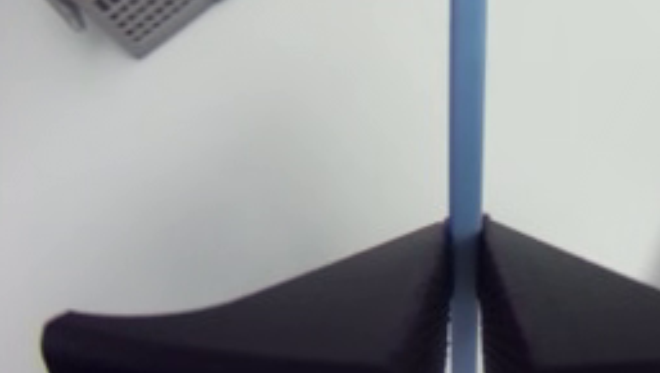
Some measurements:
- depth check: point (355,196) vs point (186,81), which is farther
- point (186,81)
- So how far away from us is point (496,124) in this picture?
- 25.8cm
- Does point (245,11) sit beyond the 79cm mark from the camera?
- no
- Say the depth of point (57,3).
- 26.9cm
